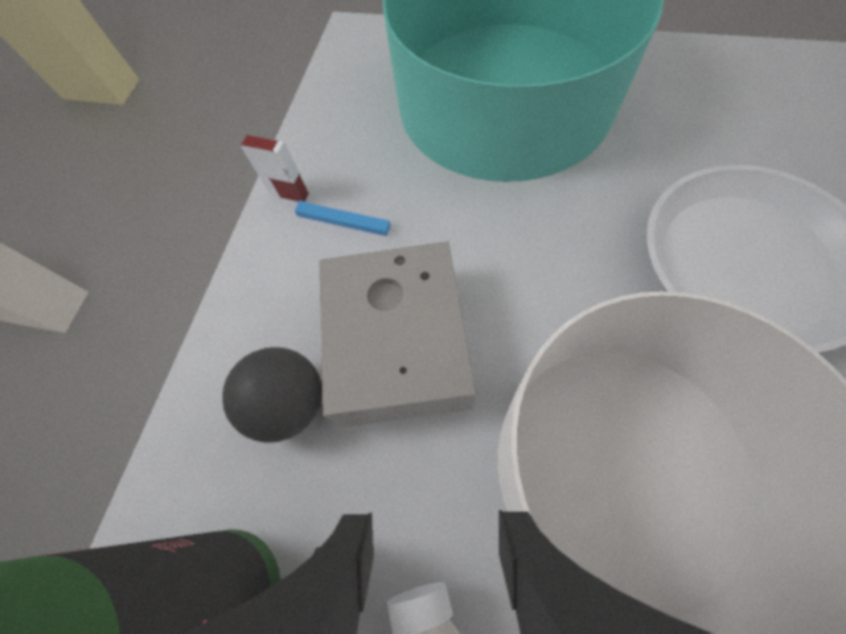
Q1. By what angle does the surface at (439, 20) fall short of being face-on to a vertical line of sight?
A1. 89 degrees

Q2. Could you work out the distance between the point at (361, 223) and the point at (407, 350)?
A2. 127 mm

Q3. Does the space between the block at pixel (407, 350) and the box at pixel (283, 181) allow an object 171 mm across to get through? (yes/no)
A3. No

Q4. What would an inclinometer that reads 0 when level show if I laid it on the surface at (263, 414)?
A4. 38 degrees

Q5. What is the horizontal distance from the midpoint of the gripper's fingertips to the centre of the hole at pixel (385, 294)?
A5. 127 mm

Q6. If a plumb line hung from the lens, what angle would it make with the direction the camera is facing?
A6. 24 degrees

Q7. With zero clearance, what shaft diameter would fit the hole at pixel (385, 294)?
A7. 23 mm

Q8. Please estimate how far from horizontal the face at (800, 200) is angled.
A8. 48 degrees

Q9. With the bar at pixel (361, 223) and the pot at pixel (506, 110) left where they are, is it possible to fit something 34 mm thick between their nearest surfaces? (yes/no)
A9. Yes

